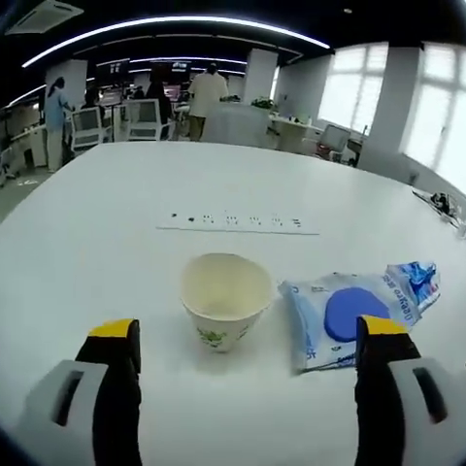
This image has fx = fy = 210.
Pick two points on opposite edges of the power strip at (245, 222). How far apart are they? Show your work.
Actual size ≈ 27.3 cm
Opposite edges: (162, 219), (309, 225)
Apparent size = √((309 - 162)² + (225 - 219)²) = 147 px
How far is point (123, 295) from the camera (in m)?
0.200
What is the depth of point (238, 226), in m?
0.348
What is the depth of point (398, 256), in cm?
35.8
